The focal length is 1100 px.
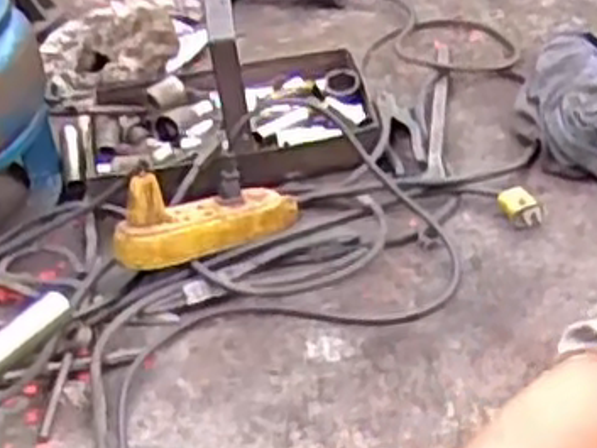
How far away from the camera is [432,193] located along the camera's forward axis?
3.573 ft

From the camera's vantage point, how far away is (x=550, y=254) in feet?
3.24

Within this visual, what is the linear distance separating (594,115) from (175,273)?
441 mm

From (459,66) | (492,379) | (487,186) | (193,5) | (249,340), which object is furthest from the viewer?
(193,5)

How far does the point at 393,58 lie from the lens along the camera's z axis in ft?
4.32

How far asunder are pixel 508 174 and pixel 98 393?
44.8 cm

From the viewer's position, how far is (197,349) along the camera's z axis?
98.9 cm

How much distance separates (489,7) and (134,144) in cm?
48.2

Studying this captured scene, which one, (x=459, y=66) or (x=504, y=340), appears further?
(x=459, y=66)

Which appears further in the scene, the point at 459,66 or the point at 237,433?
the point at 459,66

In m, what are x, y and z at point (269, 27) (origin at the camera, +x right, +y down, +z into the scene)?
(-0.038, -0.263, 1.469)

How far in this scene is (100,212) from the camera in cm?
115.3

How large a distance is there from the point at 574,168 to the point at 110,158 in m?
0.49

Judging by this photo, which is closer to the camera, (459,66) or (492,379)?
(492,379)

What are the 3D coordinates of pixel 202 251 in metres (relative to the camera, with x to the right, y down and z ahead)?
(-0.090, 0.025, 1.046)

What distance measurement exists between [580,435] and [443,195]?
2.247ft

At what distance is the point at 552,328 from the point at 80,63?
772mm

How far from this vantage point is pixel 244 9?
150.5cm

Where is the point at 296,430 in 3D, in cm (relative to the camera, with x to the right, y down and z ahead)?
(-0.1, 16.3, 87.6)

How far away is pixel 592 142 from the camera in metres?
1.05

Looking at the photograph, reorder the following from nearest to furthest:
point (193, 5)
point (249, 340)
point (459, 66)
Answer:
point (249, 340) → point (459, 66) → point (193, 5)

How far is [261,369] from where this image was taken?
93.2cm

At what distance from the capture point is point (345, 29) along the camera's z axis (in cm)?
141.6
